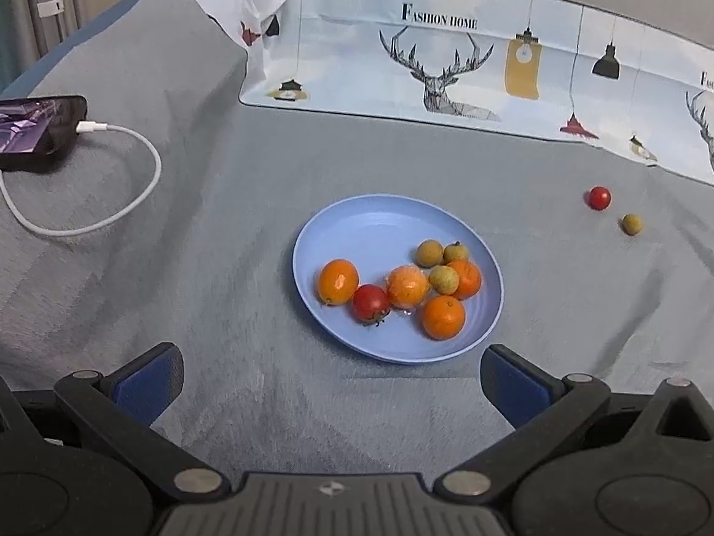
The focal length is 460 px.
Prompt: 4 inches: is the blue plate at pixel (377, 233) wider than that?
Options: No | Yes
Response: Yes

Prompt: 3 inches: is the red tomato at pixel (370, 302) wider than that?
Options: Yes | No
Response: No

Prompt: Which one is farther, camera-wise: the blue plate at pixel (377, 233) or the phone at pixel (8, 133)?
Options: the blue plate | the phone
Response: the blue plate

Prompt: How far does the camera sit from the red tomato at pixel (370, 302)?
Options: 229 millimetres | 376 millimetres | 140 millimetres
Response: 376 millimetres

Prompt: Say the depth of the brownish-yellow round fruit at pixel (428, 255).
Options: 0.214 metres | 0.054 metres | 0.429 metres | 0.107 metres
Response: 0.429 metres

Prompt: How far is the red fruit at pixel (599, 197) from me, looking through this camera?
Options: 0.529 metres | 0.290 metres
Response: 0.529 metres

